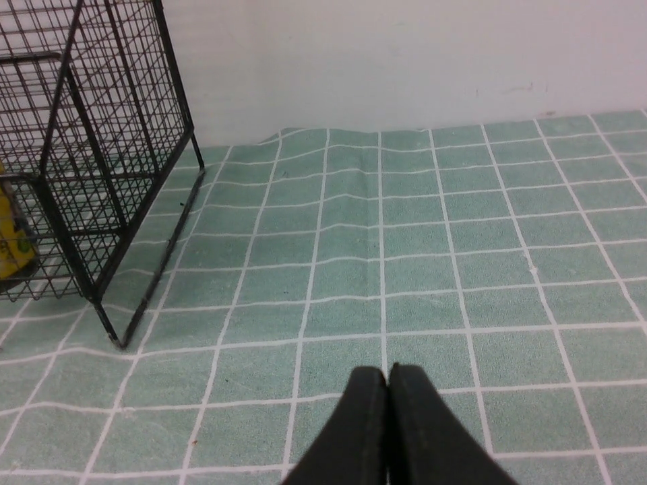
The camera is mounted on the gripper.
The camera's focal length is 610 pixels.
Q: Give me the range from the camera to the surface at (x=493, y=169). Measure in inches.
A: 19.5
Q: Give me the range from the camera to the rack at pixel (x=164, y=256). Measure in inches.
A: 17.8
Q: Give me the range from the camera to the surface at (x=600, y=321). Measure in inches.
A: 14.0
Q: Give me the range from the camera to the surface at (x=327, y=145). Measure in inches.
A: 21.7
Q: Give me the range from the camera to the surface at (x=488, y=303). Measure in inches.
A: 14.9
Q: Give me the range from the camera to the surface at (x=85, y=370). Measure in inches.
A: 14.6
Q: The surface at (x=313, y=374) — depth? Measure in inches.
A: 13.7
